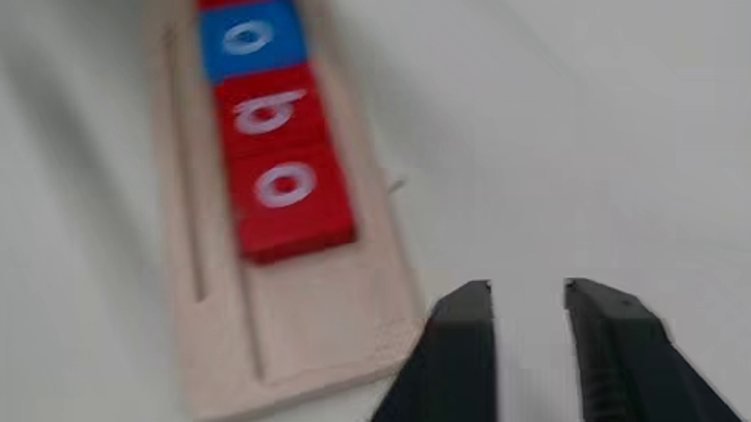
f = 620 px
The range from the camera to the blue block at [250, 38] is 0.20m.
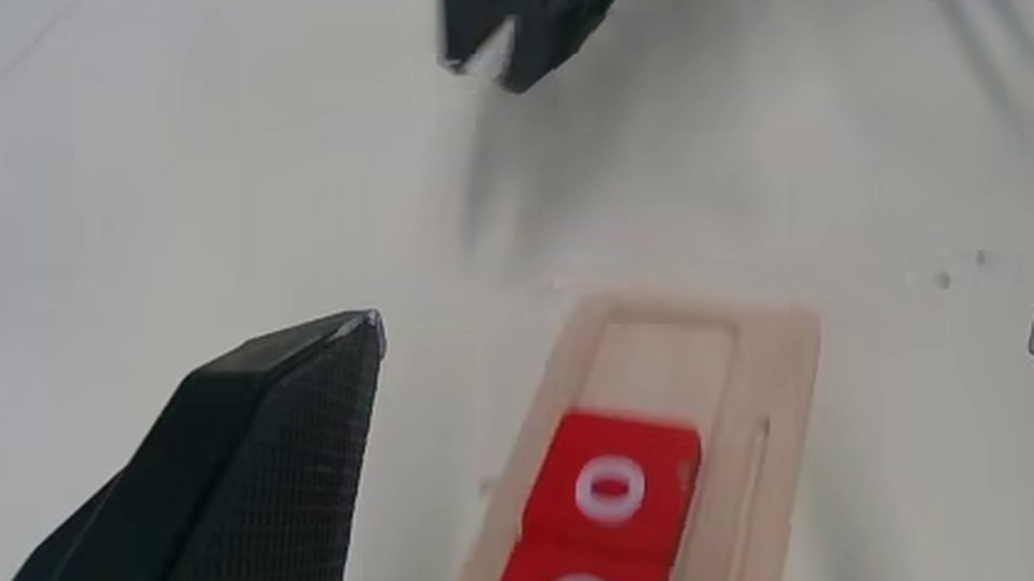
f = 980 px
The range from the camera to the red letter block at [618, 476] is 0.18m.
